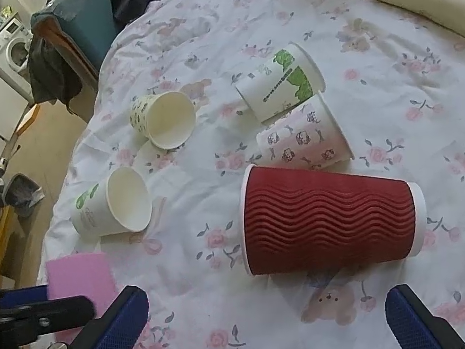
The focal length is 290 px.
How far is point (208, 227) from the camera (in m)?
0.28
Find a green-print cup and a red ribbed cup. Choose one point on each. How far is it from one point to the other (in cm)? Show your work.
Green-print cup: at (290, 77), depth ≈ 27.4 cm
Red ribbed cup: at (302, 220), depth ≈ 18.3 cm
Difference in the image plane ≈ 13.9 cm
Depth difference = 27.4 - 18.3 = 9.1 cm
Distance = √(difference in the image plane² + depth difference²) = √(13.9² + 9.1²) = 16.6 cm
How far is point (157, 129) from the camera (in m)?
0.31
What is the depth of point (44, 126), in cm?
157.8
